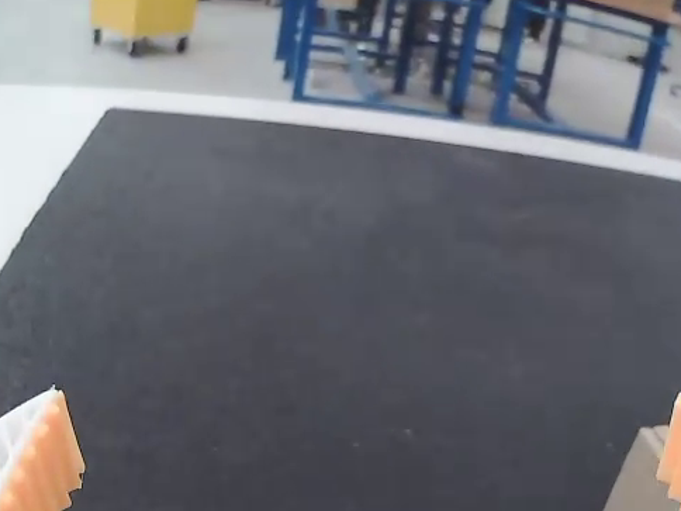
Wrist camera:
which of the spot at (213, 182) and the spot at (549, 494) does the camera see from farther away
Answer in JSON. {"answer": "spot at (213, 182)"}
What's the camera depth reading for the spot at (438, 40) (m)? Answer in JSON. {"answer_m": 4.454}
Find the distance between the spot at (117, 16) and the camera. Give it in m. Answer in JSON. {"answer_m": 4.568}
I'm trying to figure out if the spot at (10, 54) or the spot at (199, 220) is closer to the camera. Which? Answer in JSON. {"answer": "spot at (199, 220)"}
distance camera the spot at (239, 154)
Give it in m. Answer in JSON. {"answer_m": 0.829}
